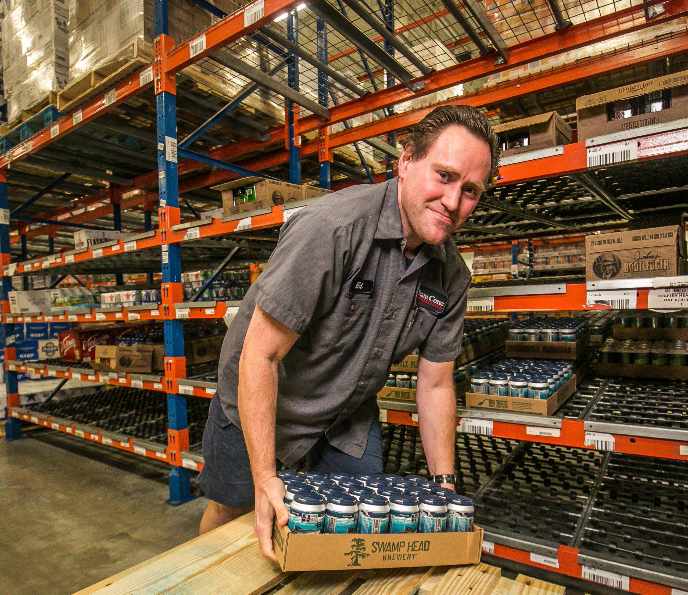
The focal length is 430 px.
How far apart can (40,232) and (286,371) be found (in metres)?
7.88

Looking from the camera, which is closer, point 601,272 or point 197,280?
point 601,272

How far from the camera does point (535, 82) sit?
2693 mm

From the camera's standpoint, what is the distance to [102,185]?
5.78 meters

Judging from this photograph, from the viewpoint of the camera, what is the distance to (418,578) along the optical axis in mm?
1059

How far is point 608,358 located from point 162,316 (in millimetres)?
3043

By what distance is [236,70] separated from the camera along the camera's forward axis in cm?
276

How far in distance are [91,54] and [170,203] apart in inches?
54.2

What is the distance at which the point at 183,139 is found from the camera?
4355mm

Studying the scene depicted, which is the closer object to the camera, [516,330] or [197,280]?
[516,330]

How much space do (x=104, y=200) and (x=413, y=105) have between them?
4.37 meters

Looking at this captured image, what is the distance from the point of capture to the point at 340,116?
3383 millimetres

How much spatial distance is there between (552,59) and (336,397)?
262 cm

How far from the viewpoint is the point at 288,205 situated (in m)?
2.46

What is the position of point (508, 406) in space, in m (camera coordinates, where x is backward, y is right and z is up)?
(-2.00, 0.77, -0.51)

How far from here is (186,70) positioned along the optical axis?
9.89ft

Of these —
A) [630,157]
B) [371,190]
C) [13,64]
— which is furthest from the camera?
[13,64]

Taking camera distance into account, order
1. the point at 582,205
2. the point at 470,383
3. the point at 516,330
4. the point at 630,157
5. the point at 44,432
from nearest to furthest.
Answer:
the point at 630,157
the point at 470,383
the point at 516,330
the point at 582,205
the point at 44,432

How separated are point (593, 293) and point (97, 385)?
676cm

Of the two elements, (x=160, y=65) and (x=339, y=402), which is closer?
(x=339, y=402)

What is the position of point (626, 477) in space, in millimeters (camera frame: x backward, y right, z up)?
(-2531, 1679, -1071)

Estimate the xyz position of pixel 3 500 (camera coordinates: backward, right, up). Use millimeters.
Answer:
(-3285, -2627, -1565)

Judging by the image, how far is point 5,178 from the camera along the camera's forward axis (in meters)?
4.78
